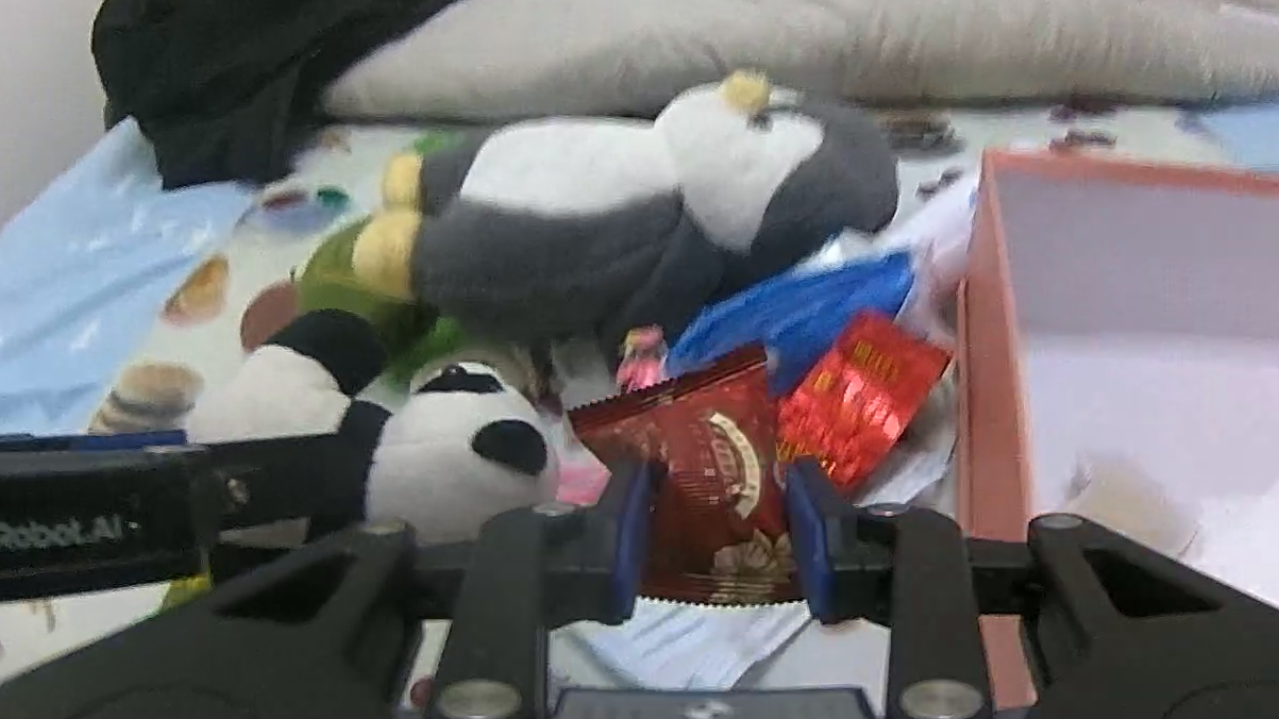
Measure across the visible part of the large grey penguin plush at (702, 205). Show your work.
Real size ≈ 32.0 cm
Edges: (362, 281), (894, 163)
Apparent size = √((894 − 362)² + (281 − 163)²) = 545 px
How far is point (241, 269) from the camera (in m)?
0.57
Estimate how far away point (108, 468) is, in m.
0.09
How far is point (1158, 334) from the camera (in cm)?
43.9
